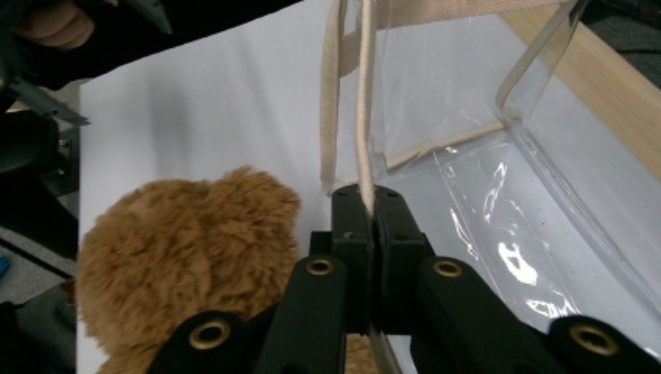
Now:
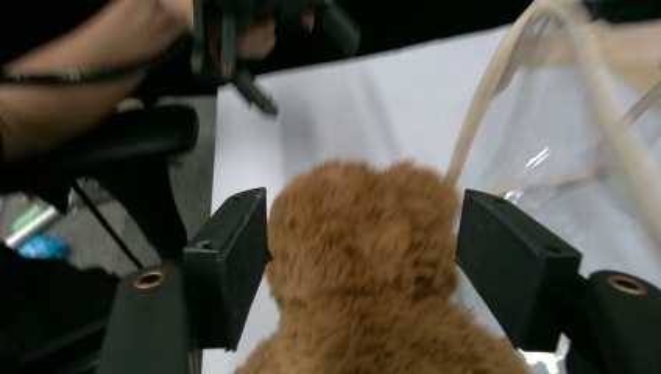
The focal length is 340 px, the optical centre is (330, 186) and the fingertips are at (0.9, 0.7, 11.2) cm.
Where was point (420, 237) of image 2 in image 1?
[232, 267]
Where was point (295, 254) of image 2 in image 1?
[93, 310]
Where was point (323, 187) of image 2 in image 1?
[120, 229]
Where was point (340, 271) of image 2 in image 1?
[136, 325]
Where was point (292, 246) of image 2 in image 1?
[89, 303]
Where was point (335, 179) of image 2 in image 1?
[138, 215]
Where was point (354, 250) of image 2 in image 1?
[149, 299]
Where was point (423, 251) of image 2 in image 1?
[236, 282]
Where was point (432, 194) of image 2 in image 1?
[255, 210]
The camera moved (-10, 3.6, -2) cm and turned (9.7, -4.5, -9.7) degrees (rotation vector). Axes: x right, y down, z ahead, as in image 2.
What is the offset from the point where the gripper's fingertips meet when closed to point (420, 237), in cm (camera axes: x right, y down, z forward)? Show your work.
Same point in image 1: (232, 267)
Lens distortion: small
Corrected for the turn = (232, 267) rotated by (-9.7, 4.5, 9.7) degrees = (239, 312)
Shift in x = 239 - 420 = -181 px
Pixels from centre = 239 - 330 = -91 px
Depth = (focal length * move right - pixels from centre * move ahead) / shift = (340 * (-10) - (-91) * (-2)) / (-181) = (-3400 - 182) / (-181) = -3582 / (-181) = 19.8 cm
Right of the camera = (x - centre x) * depth / focal length = (420 - 330) * 19.8 / 340 = 5.2 cm
Down from the camera = (y - centre y) * depth / focal length = (237 - 186) * 19.8 / 340 = 3.0 cm
Offset = (right, down, depth) - fingertips = (5.2, 3.0, 19.8) - (0.9, 0.7, 11.2) = (4.3, 2.3, 8.6) cm
Would the fingertips close on that exact spot? no
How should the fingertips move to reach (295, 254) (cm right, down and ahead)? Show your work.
Same point in image 1: (93, 310)
Lens distortion: small
Corrected for the turn = (93, 310) rotated by (-9.7, 4.5, 9.7) degrees = (94, 329)
Shift in x = 94 - 295 = -201 px
Pixels from centre = 94 - 330 = -236 px
Depth = (focal length * move right - pixels from centre * move ahead) / shift = (340 * (-10) - (-236) * (-2)) / (-201) = (-3400 - 472) / (-201) = -3872 / (-201) = 19.3 cm
Right of the camera = (x - centre x) * depth / focal length = (295 - 330) * 19.3 / 340 = -2.0 cm
Down from the camera = (y - centre y) * depth / focal length = (254 - 186) * 19.3 / 340 = 3.9 cm
Offset = (right, down, depth) - fingertips = (-2.0, 3.9, 19.3) - (0.9, 0.7, 11.2) = (-2.9, 3.2, 8.1) cm
Would the fingertips close on that exact spot? no
